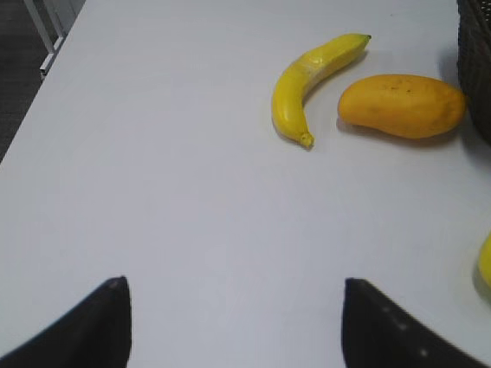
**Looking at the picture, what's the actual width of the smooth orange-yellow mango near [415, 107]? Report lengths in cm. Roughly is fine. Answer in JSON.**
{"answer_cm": 6}

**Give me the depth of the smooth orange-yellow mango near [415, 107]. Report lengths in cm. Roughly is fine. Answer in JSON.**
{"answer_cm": 39}

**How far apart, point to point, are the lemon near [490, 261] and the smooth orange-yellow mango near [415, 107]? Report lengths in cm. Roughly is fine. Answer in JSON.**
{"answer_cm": 15}

